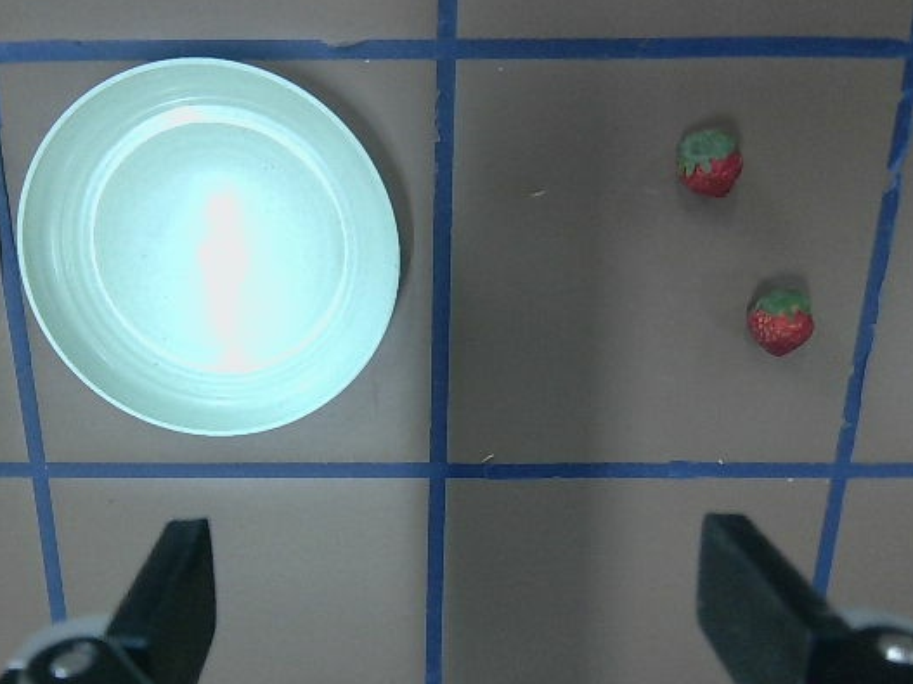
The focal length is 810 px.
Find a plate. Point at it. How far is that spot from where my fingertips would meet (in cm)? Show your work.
Where the fingertips would meet: pixel (455, 532), depth ≈ 15.9 cm
Plate: pixel (207, 238), depth ≈ 43.6 cm
Forward = object depth − fingertip depth = 43.6 − 15.9 = 27.7 cm
Right of the fingertips ≈ -11.3 cm
Down from the fingertips ≈ -9.1 cm
Distance = √(forward² + right² + down²) = √(27.7² + (-11.3)² + (-9.1)²) = 31.3 cm
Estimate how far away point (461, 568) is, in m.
0.505
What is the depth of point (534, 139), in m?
0.423
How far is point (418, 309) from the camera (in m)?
0.453
